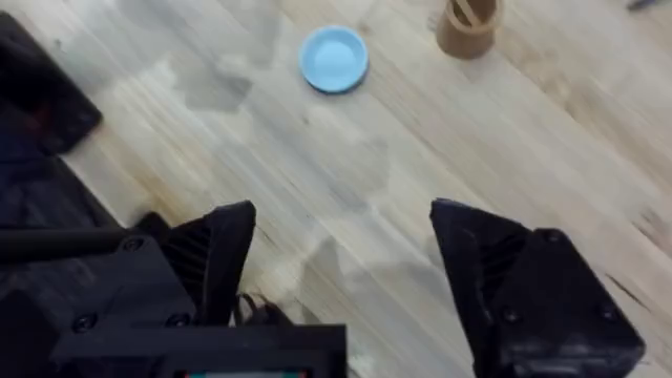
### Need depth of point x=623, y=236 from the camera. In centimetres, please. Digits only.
40.9

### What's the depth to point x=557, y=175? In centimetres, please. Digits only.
42.0

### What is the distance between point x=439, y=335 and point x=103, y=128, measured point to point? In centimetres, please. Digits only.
45.6

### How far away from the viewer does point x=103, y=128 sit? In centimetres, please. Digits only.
46.2

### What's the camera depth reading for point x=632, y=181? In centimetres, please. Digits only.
41.4

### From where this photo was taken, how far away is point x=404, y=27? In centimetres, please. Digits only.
45.2

